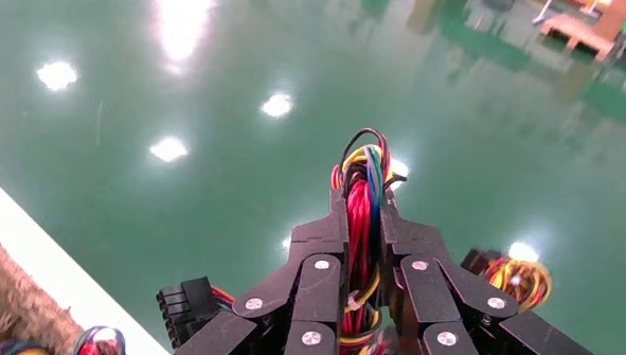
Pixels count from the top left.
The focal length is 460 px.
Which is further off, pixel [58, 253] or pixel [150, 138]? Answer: I'd go with pixel [150, 138].
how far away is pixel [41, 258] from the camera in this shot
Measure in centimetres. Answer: Estimated at 63.0 centimetres.
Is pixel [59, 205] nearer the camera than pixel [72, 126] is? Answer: yes
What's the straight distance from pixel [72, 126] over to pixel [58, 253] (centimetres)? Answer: Roughly 31.1 centimetres in a straight line.
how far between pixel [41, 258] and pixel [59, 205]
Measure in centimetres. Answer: roughly 11.2 centimetres
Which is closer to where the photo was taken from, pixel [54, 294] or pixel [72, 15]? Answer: I'd say pixel [54, 294].
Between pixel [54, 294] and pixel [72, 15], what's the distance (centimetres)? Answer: Somewhere around 84.7 centimetres.
